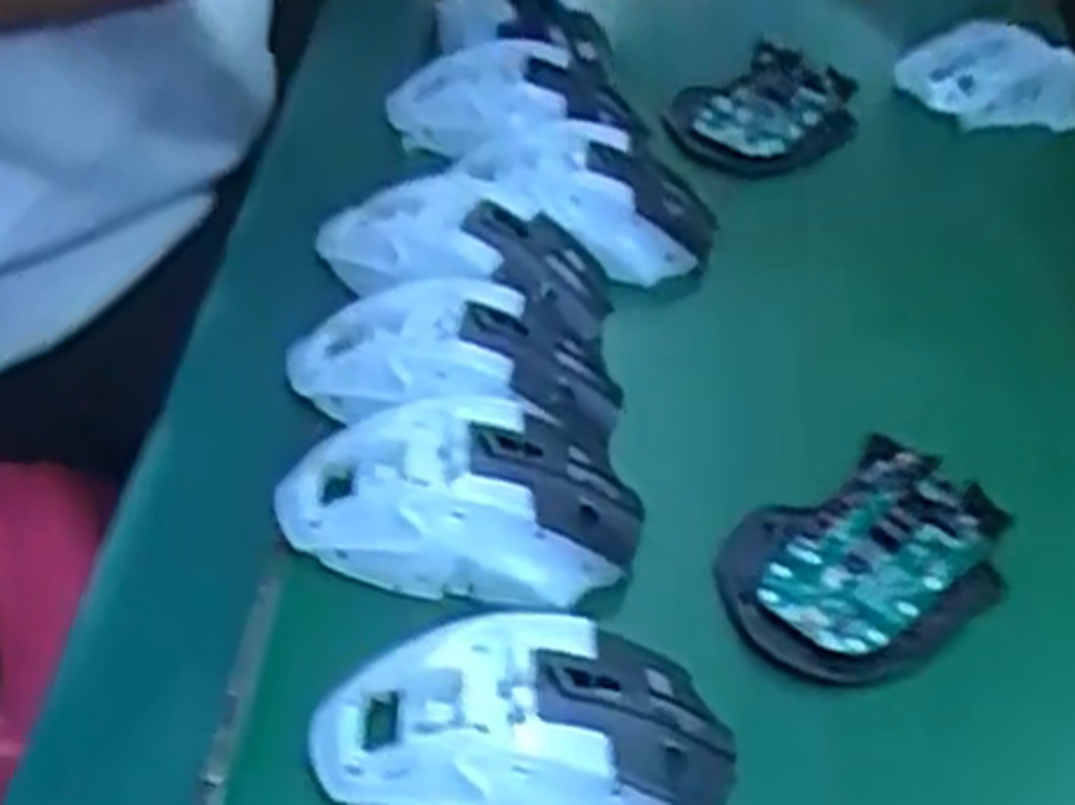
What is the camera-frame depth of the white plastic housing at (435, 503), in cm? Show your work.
Edges: (276, 487), (641, 522)
True size across the line of sight ≈ 11.9 cm
Apparent size = sqrt((641 - 276)^2 + (522 - 487)^2) = 367 px
Focal length ≈ 1530 px
Distance = focal length * true size / apparent size = 1530 * 11.9 / 367 = 49.6 cm
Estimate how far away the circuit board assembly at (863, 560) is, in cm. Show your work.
Edges: (748, 647), (988, 494)
True size across the line of sight ≈ 9.6 cm
Apparent size = sqrt((988 - 748)^2 + (647 - 494)^2) = 285 px
Distance = focal length * true size / apparent size = 1530 * 9.6 / 285 = 51.5 cm
